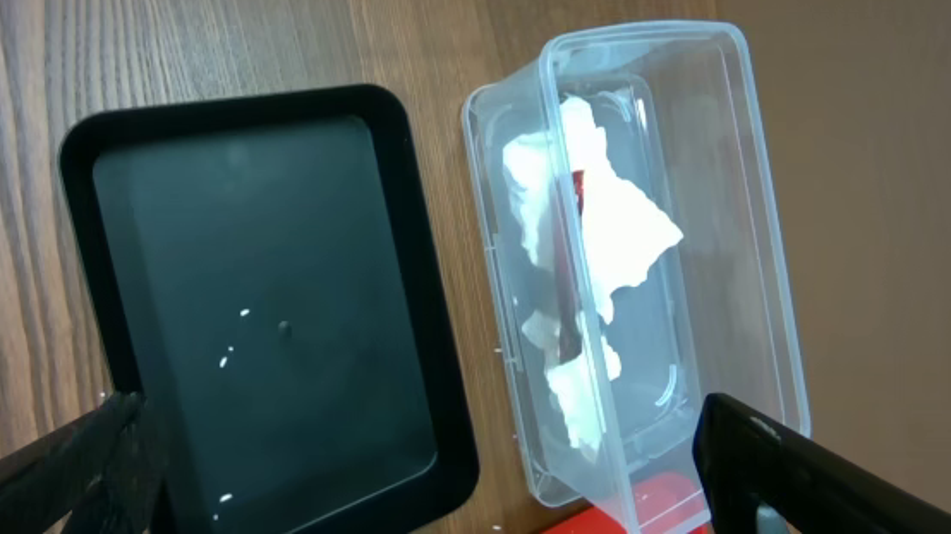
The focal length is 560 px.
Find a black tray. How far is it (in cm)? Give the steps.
Location: (248, 201)
Edges: (105, 353), (440, 283)
Size in pixels = √((440 - 105)² + (353 - 283)²) = 342 px
Real size ≈ 19.9 cm
Depth = focal length · real size / size in pixels = 560 · 19.9 / 342 = 32.6 cm
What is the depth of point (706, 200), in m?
0.448
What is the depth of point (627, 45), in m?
0.371
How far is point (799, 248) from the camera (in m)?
0.516
